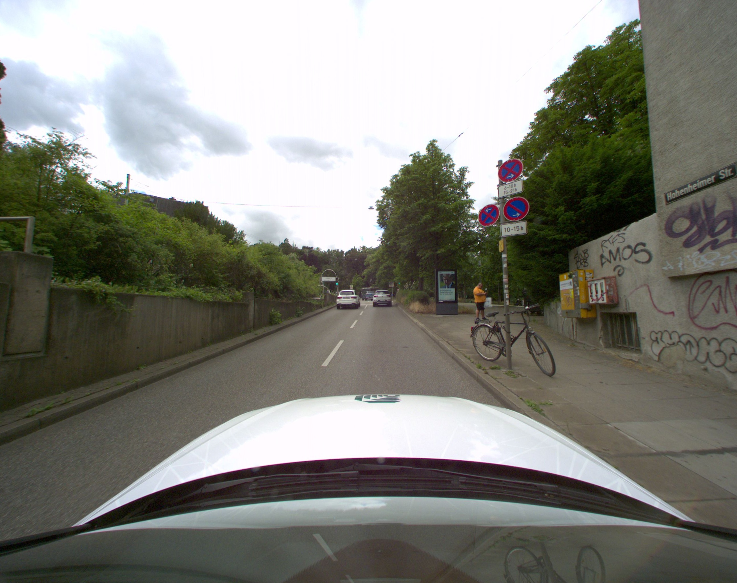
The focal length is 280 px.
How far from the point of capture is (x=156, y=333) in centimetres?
555

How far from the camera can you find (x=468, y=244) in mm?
16757

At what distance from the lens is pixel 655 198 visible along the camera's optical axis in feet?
13.7

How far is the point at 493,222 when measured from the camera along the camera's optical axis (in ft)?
16.7

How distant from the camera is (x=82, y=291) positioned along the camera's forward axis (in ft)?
13.6

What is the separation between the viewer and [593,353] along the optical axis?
547 cm

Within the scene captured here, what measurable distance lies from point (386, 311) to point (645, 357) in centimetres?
1621

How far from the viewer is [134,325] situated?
504 cm

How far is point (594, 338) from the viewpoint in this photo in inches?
233

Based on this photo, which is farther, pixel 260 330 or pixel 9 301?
pixel 260 330

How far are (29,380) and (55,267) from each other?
1.48 m

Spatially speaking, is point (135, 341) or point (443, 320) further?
point (443, 320)

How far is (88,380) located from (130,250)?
9.34 feet

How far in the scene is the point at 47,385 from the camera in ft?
12.1

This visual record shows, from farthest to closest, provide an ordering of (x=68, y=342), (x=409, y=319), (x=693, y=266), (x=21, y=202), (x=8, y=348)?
1. (x=409, y=319)
2. (x=21, y=202)
3. (x=68, y=342)
4. (x=693, y=266)
5. (x=8, y=348)

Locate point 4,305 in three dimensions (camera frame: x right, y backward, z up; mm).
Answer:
(-4415, -3296, -177)

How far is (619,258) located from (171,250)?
10015 mm

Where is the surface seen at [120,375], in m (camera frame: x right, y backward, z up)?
(-4.32, -4.71, -1.45)

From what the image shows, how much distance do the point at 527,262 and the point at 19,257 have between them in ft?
33.1

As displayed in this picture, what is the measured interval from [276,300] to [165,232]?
269 inches

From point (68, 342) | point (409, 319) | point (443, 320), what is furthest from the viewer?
point (409, 319)

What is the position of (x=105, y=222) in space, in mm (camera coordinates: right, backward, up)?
(-5749, -5923, 1431)

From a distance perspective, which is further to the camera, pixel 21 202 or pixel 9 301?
pixel 21 202
